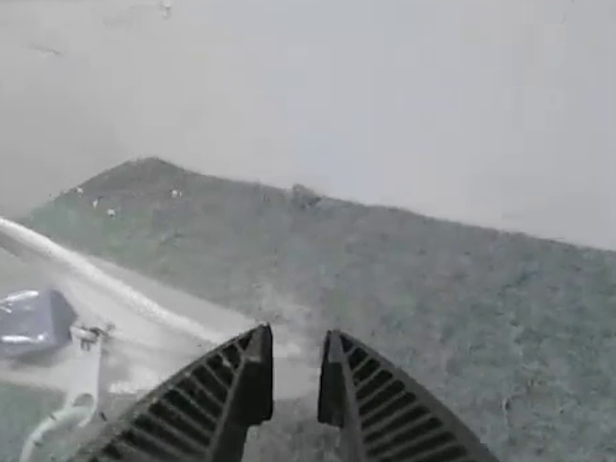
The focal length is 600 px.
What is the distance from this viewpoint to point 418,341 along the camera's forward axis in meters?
0.382

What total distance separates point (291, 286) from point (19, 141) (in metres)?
0.608

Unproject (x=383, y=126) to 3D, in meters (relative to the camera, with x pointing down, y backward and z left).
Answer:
(-0.085, -0.492, -0.062)

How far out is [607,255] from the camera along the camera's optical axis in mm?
423

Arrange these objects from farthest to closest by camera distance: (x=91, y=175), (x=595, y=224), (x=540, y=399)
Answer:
(x=91, y=175)
(x=595, y=224)
(x=540, y=399)

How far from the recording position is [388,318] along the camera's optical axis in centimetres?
40.6

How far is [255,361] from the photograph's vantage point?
114 millimetres

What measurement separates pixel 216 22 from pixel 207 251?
0.206m

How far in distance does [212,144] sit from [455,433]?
0.566 meters

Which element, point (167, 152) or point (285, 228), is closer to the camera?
point (285, 228)

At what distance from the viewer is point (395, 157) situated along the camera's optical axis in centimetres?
50.0

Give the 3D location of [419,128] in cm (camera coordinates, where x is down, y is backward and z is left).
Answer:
(-8.1, -47.2, -8.8)

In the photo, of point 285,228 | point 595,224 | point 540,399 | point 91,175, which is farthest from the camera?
point 91,175

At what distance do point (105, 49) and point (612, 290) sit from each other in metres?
0.547

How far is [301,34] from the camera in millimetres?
493

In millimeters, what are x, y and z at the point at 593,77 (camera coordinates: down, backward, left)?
(-97, -376, -180)

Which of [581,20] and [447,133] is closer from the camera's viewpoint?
[581,20]

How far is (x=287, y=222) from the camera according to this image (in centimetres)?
54.2

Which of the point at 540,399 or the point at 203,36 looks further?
the point at 203,36

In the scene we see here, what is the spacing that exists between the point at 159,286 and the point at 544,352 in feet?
0.952

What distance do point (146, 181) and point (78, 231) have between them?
10.3cm

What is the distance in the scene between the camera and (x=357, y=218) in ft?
1.731

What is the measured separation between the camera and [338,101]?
1.660 feet
